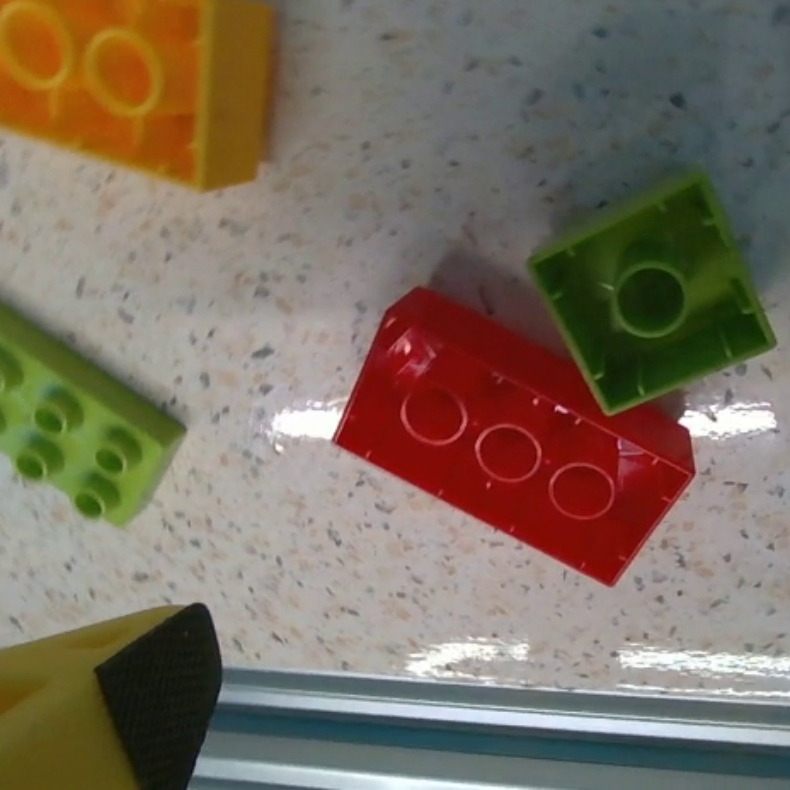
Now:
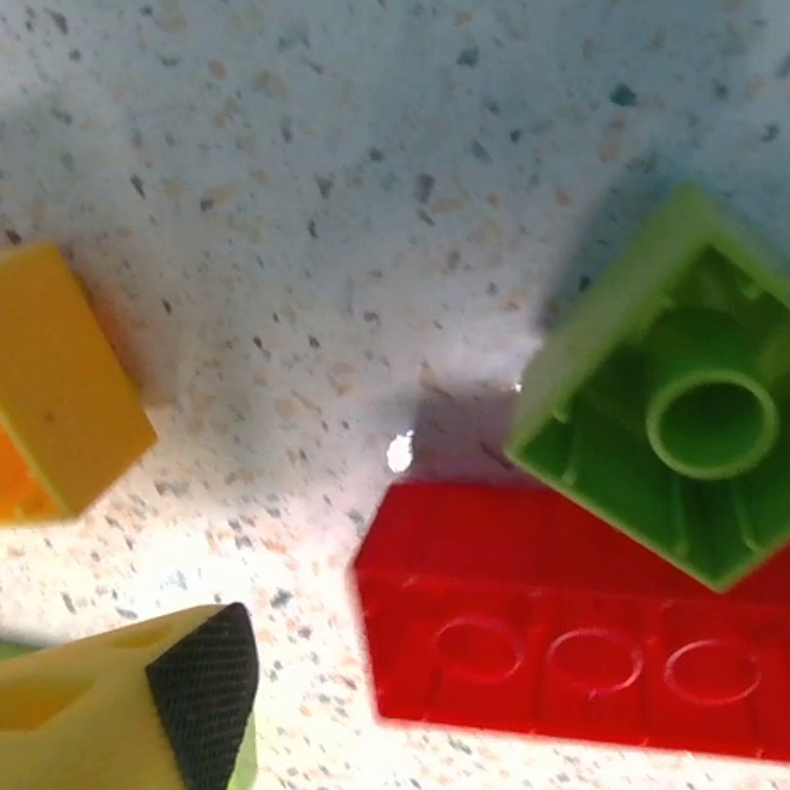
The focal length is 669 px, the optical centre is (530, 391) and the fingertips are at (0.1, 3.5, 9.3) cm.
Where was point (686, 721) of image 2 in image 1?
[546, 524]
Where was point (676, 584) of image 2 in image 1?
[585, 405]
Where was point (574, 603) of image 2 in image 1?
[517, 399]
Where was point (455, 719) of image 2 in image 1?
[387, 464]
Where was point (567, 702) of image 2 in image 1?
[473, 481]
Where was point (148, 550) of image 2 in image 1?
[180, 269]
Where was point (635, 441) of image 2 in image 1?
[594, 309]
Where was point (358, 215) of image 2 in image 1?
[482, 93]
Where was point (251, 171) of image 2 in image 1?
[428, 30]
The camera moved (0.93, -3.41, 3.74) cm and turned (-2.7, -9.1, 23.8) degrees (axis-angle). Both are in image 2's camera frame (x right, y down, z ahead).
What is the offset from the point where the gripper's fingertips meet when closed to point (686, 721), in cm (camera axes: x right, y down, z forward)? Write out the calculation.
In image 1: (546, 524)
Lens distortion: small
Corrected for the turn = (546, 524) rotated by (2.7, 9.1, -23.8) degrees = (697, 455)
Disparity in y = 455 - 721 = -266 px
Pixels from centre = 455 - 391 = 64 px
Depth = (focal length * move down - pixels from centre * move ahead) / disparity = (669 * (-3.41) - 64 * 3.74) / (-266) = (-2281.29 - 239.36) / (-266) = -2520.65 / (-266) = 9.5 cm
Right of the camera = (x - centre x) * depth / focal length = (686 - 530) * 9.5 / 669 = 2.2 cm
Down from the camera = (y - centre y) * depth / focal length = (721 - 391) * 9.5 / 669 = 4.7 cm
Offset = (right, down, depth) - fingertips = (2.2, 4.7, 9.5) - (0.1, 3.5, 9.3) = (2.1, 1.2, 0.2) cm
If I closed now, would that point be between the fingertips? maybe
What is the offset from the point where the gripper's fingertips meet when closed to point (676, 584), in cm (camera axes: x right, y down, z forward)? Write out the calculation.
In image 1: (585, 405)
Lens distortion: small
Corrected for the turn = (585, 405) rotated by (2.7, 9.1, -23.8) degrees = (686, 328)
Disparity in y = 328 - 584 = -256 px
Pixels from centre = 328 - 391 = -63 px
Depth = (focal length * move down - pixels from centre * move ahead) / disparity = (669 * (-3.41) - (-63) * 3.74) / (-256) = (-2281.29 - (-235.62)) / (-256) = -2045.67 / (-256) = 8.0 cm
Right of the camera = (x - centre x) * depth / focal length = (676 - 530) * 8.0 / 669 = 1.7 cm
Down from the camera = (y - centre y) * depth / focal length = (584 - 391) * 8.0 / 669 = 2.3 cm
Offset = (right, down, depth) - fingertips = (1.7, 2.3, 8.0) - (0.1, 3.5, 9.3) = (1.6, -1.2, -1.3) cm
If I closed now, would that point be between the fingertips? maybe
